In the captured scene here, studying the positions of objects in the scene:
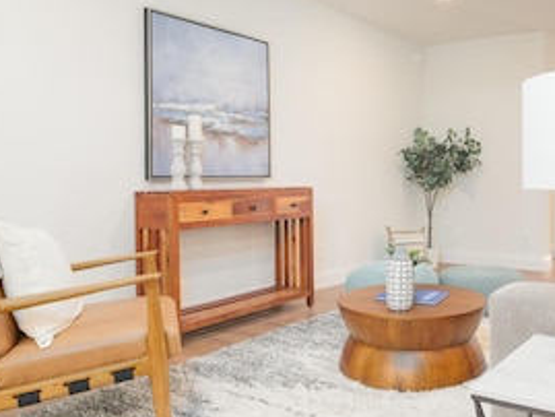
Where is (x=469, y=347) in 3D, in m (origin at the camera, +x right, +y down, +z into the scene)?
(0.90, 0.65, 2.38)

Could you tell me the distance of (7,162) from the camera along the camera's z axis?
3134 mm

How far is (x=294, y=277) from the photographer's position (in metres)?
4.10

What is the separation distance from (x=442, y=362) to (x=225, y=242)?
2.15 metres

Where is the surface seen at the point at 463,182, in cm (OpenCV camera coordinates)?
(210, -29, 573)

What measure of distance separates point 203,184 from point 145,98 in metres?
0.66

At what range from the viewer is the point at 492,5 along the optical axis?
4.37 metres

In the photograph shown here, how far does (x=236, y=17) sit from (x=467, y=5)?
1.97 meters

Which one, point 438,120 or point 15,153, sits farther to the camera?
point 438,120

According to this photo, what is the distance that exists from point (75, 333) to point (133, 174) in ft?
5.17

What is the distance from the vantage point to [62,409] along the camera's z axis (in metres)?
2.53

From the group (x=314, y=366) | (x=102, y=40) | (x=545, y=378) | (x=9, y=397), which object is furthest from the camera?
(x=102, y=40)

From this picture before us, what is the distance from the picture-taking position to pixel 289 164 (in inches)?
179

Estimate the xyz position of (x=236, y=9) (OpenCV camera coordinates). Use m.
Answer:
(-0.24, -1.44, 4.10)

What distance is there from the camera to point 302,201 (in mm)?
4150

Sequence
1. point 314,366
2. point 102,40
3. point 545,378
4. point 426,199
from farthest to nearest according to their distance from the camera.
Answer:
point 426,199
point 102,40
point 314,366
point 545,378

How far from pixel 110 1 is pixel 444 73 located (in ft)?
12.1

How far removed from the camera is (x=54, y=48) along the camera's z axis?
3291mm

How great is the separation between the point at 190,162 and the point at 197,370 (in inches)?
57.0

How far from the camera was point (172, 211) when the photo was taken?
3313 millimetres

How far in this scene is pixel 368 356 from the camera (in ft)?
8.05

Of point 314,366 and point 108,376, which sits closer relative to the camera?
point 108,376

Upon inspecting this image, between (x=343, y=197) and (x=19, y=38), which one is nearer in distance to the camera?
(x=19, y=38)
